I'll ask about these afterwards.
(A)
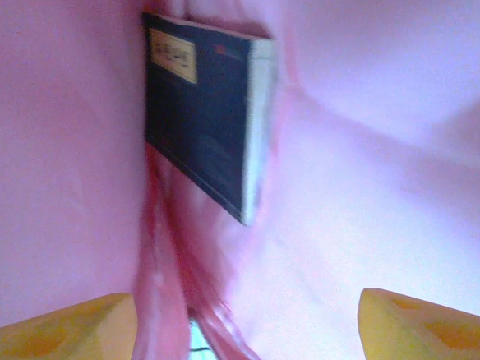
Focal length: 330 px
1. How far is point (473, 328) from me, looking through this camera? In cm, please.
Close to 6.8 cm.
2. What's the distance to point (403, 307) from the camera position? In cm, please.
Close to 7.7 cm.
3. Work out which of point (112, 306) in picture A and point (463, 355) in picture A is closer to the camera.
point (463, 355) in picture A
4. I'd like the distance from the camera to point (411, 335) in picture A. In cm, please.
Roughly 6.6 cm from the viewpoint.
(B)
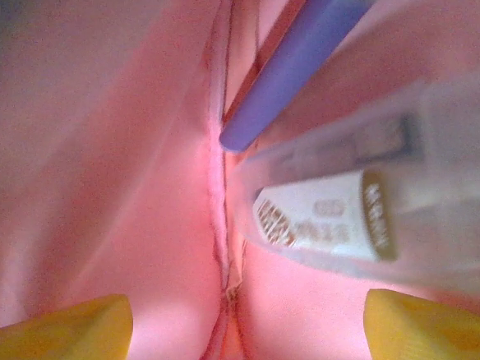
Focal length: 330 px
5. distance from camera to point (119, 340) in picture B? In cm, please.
Depth: 8.5 cm.
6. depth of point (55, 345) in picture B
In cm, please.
It's 6.4 cm away.
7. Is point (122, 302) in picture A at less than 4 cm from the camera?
No.
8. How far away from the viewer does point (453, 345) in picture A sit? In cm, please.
Estimated at 7.0 cm.
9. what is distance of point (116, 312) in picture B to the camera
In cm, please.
8.3 cm from the camera.
